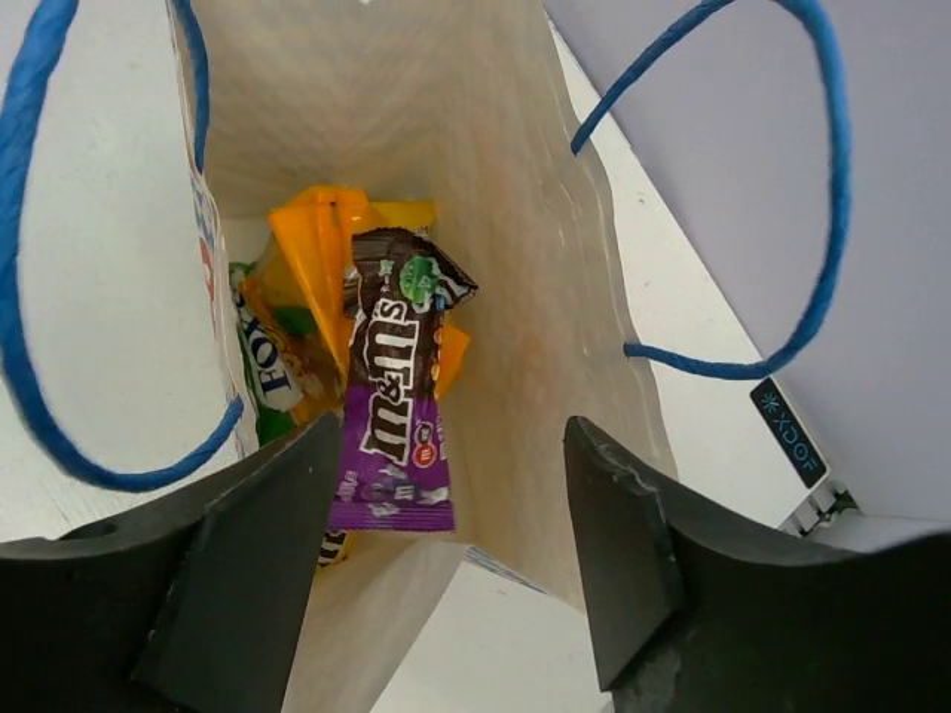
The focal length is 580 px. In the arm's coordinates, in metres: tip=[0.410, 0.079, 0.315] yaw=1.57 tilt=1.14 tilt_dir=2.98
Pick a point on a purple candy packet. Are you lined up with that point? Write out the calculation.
Purple candy packet: pixel (401, 268)
Going straight down, the gripper lands at: (335, 472)
Gap right in the image: about 0.006 m
Gap up in the image: about 0.087 m
Image right, in the arm's axes = (cos(yaw), sin(yaw)) = (cos(1.57), sin(1.57)) = (0.001, 1.000)
Image up, in the arm's axes = (-sin(yaw), cos(yaw)) = (-1.000, 0.001)
Move = gap right * image right + gap up * image up = 0.006 * (0.001, 1.000) + 0.087 * (-1.000, 0.001) = (-0.087, 0.006) m
New position = tip + move = (0.410, 0.079) + (-0.087, 0.006) = (0.323, 0.085) m
Length of the move = sqrt((-0.087)^2 + 0.006^2) = 0.087 m
Lined up (within 0.02 m)? 0.087 >= 0.02, so no
